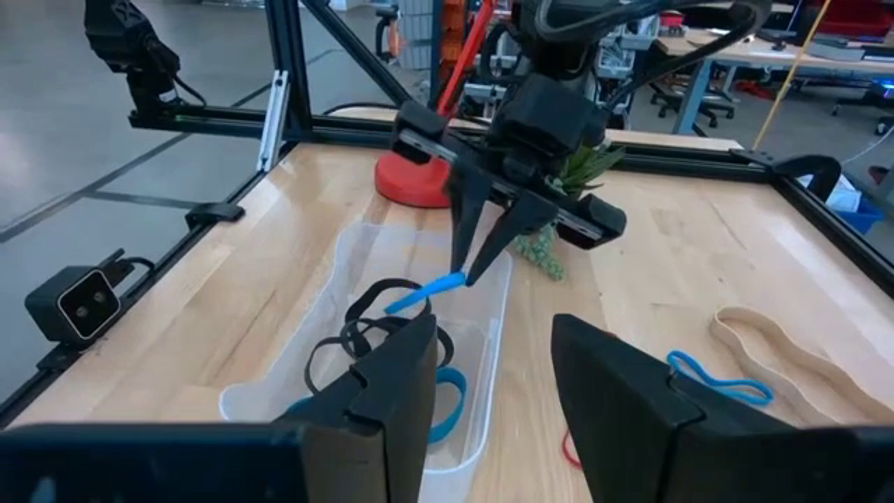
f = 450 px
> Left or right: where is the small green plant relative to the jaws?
Right.
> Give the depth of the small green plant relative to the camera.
Around 47.7 centimetres.
